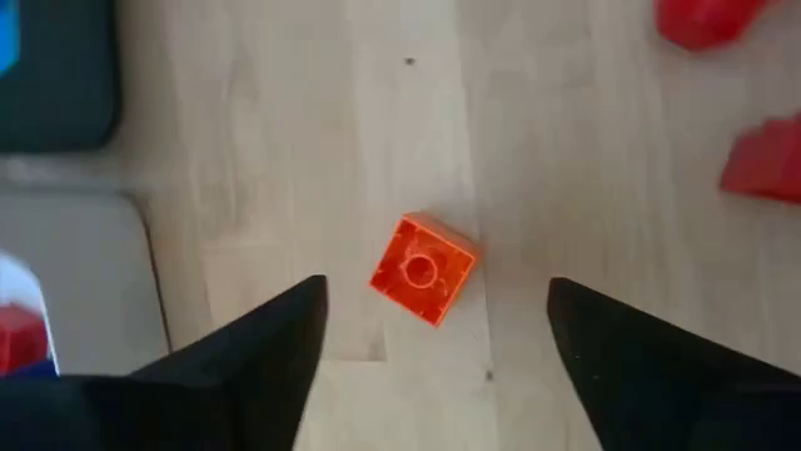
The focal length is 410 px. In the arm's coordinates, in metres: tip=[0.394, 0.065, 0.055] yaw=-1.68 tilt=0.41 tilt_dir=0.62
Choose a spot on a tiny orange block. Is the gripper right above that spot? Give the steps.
Tiny orange block: at (423, 268)
Where the gripper would land: (463, 276)
Gap right in the picture ≈ -0.014 m
Gap up in the picture ≈ 0.003 m
Picture right, in the arm's axes = (cos(yaw), sin(yaw)) = (cos(-1.68), sin(-1.68)) = (-0.109, -0.994)
Picture up, in the arm's axes = (-sin(yaw), cos(yaw)) = (0.994, -0.109)
Move = gap right × picture right + gap up × picture up = -0.014 × (-0.109, -0.994) + 0.003 × (0.994, -0.109) = (0.005, 0.014) m
New position = tip + move = (0.394, 0.065) + (0.005, 0.014) = (0.399, 0.079) m
Distance to move = √(0.005² + 0.014²) = 0.015 m
Lined up (within 0.02 m)? 0.015 < 0.02, so yes
